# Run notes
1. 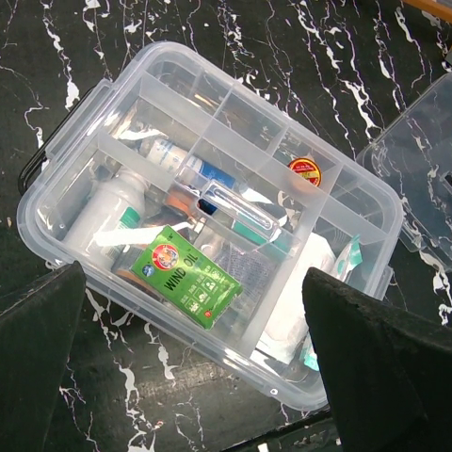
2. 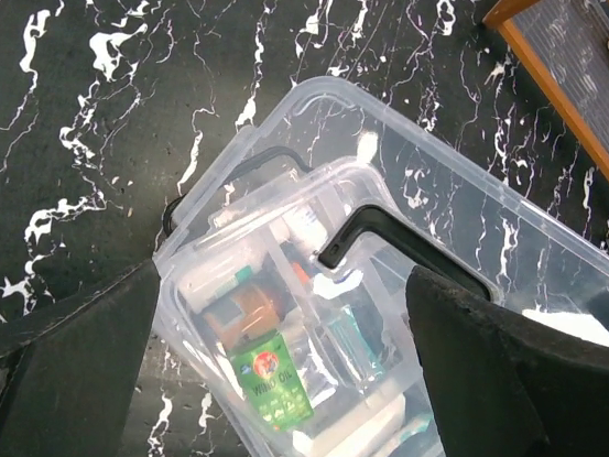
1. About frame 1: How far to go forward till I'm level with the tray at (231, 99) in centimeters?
That'd be 14 centimetres.
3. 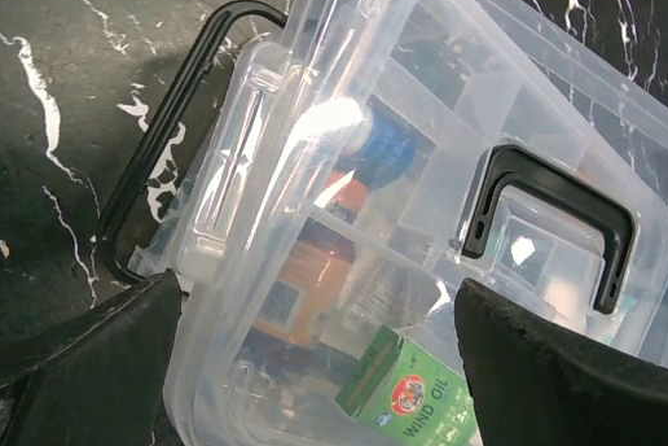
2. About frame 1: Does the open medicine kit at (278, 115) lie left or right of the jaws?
right
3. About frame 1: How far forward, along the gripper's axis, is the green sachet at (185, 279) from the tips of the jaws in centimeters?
3 centimetres forward.
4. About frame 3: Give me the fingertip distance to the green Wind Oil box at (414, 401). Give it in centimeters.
Something like 7 centimetres.
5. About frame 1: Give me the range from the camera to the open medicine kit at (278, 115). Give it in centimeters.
About 25 centimetres.
